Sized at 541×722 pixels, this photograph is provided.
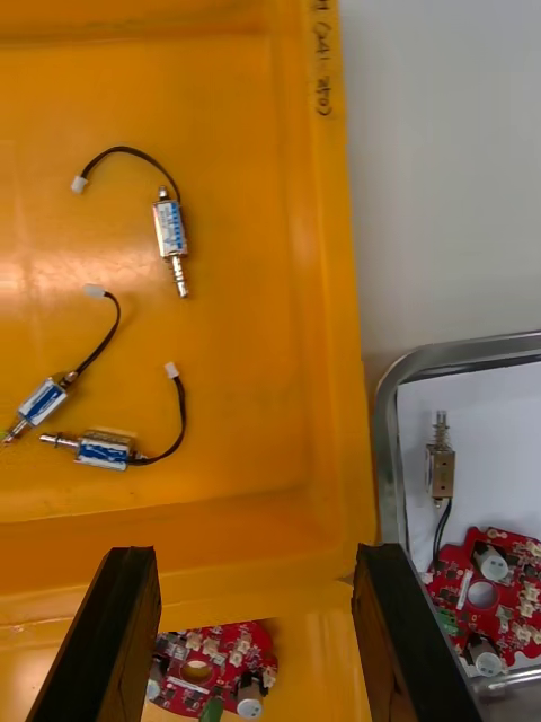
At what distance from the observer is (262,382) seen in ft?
0.880

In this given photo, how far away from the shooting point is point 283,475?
0.904 ft

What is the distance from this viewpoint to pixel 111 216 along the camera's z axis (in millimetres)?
252

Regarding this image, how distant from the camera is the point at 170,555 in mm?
223

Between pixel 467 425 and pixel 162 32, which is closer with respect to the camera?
pixel 162 32

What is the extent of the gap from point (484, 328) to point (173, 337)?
0.631ft

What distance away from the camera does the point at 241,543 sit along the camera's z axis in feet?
0.749

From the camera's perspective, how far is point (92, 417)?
0.863 feet

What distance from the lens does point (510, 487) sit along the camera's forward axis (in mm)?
286

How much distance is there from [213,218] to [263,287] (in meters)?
0.049

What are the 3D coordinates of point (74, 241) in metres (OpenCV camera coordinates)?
(-0.106, -0.062, 0.252)

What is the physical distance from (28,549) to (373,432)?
202mm

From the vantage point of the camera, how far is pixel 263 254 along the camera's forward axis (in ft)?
0.853

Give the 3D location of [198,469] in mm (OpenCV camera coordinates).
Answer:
(-37, 73, 271)

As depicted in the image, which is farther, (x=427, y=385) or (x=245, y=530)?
(x=427, y=385)

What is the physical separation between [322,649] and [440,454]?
0.151m

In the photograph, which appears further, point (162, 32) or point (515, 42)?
point (515, 42)

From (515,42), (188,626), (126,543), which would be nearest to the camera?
(188,626)

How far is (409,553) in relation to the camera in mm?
287

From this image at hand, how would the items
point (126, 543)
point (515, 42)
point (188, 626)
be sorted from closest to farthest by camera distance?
point (188, 626), point (126, 543), point (515, 42)

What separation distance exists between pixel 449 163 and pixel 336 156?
0.111 m

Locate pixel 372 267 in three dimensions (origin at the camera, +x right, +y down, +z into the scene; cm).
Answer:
(6.8, -5.0, 26.7)

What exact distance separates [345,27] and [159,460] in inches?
10.86
